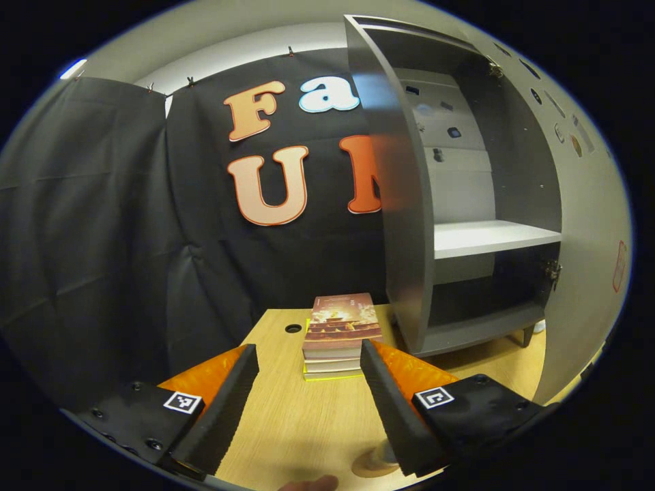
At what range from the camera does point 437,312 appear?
1.453 feet

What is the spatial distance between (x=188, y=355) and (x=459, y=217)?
3.667 feet

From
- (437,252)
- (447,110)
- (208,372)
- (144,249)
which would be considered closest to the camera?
(208,372)

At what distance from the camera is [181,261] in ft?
2.388

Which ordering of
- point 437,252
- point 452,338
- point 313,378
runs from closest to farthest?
1. point 437,252
2. point 452,338
3. point 313,378

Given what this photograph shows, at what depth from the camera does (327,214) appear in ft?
2.556

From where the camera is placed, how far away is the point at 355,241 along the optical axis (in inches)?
31.09

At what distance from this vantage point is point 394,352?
122 millimetres

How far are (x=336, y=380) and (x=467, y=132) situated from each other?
2.891 feet

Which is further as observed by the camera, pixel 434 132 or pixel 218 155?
pixel 218 155

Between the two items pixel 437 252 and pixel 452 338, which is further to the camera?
pixel 452 338

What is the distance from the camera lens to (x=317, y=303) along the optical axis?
64.0 cm

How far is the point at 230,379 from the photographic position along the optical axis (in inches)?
3.48

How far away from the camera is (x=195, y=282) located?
76.2cm

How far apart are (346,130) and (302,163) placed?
0.221 meters

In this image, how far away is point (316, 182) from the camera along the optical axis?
760mm

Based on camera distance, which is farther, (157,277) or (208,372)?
(157,277)

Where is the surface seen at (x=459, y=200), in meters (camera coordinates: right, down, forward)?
(0.391, -0.151, 0.552)

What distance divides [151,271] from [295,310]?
1.930 ft

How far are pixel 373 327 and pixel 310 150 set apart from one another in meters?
0.685

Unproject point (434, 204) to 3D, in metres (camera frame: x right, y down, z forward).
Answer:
(0.305, -0.130, 0.566)

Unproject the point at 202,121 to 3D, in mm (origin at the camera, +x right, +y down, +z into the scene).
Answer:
(-550, -648, 727)

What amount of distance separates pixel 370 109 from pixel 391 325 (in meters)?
0.709
